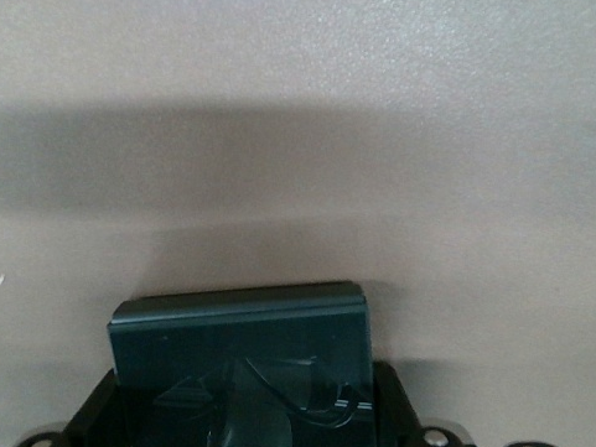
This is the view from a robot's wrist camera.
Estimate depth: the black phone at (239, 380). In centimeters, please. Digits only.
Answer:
13.1
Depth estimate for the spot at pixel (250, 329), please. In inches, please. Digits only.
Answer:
5.0
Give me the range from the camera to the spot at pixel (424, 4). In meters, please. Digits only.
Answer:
0.121
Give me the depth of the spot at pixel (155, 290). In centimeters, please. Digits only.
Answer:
14.1
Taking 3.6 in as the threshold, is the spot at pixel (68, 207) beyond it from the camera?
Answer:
yes
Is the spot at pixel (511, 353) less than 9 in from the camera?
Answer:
yes
